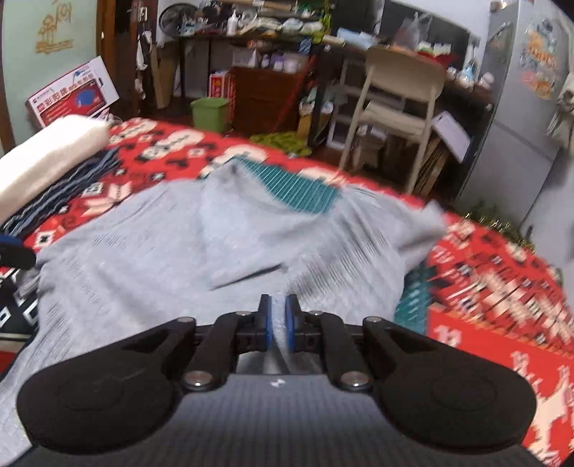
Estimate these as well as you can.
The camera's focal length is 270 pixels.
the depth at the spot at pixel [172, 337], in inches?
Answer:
3
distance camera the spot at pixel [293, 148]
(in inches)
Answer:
58
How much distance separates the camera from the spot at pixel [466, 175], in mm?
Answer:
1159
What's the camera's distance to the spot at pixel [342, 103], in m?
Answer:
1.51
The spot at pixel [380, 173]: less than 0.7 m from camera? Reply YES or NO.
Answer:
NO.
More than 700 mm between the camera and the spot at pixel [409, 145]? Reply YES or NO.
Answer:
YES.
